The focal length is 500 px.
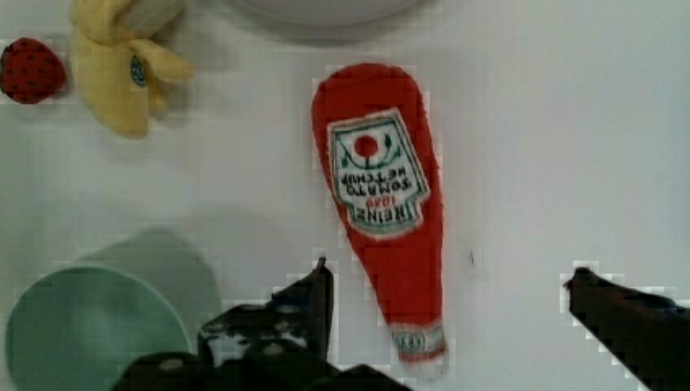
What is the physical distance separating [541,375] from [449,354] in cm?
6.1

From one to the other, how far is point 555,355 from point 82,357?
1.005 ft

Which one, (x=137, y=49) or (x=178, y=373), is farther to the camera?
(x=137, y=49)

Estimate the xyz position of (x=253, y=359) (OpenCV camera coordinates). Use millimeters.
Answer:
(-20, 33, 100)

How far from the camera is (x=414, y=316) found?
305 mm

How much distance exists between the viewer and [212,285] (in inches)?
12.78

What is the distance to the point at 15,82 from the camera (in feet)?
1.035

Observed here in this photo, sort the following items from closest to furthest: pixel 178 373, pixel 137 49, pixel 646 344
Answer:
1. pixel 178 373
2. pixel 646 344
3. pixel 137 49

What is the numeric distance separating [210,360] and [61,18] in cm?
32.2

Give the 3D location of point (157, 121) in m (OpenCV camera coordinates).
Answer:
(-0.129, -0.045, 0.332)

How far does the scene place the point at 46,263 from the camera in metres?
0.326

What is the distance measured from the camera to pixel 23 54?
1.039 ft

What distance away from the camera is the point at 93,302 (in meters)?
0.326

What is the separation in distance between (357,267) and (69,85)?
0.745 ft

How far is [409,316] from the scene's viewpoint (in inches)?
12.02

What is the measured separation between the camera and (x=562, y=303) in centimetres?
33.2

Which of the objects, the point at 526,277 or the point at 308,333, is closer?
the point at 308,333

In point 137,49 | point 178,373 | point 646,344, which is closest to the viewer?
point 178,373

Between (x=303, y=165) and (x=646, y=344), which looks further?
(x=303, y=165)

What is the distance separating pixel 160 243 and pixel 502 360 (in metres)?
0.234

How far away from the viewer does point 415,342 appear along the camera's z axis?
306 millimetres

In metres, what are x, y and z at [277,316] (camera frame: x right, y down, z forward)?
(-0.018, 0.030, 0.119)
